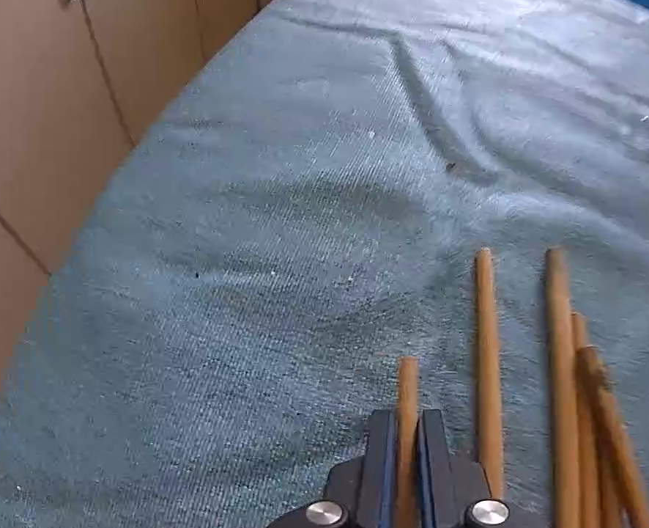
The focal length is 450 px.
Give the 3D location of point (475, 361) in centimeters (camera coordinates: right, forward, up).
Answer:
(4.8, 13.6, -3.1)

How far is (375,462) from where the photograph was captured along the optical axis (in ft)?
0.304

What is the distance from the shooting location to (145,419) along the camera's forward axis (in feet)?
0.414

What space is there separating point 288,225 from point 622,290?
13.3 cm

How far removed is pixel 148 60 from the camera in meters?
1.009

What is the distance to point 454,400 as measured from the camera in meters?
0.130

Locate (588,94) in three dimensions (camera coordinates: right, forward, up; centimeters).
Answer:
(14.8, 21.7, 10.4)

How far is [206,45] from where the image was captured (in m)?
1.244

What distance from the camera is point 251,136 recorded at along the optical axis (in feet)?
0.612

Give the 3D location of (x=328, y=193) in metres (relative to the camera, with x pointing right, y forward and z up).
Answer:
(0.001, 0.170, 0.027)

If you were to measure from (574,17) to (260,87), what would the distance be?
252mm

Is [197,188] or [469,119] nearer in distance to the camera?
[197,188]

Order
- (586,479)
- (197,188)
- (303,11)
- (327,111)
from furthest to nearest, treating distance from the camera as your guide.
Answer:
(303,11)
(327,111)
(197,188)
(586,479)

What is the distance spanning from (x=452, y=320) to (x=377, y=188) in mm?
60

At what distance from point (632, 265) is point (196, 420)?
17.7 centimetres

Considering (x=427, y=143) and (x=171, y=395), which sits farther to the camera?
(x=427, y=143)

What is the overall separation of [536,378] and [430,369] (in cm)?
3.7

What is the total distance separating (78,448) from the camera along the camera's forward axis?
0.120 meters

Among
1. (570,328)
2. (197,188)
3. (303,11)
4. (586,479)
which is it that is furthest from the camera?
(303,11)

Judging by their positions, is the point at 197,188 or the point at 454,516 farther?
the point at 197,188

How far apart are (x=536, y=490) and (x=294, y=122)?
17.1 centimetres

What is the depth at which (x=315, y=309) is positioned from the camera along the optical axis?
5.75 inches

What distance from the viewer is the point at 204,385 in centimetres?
13.2
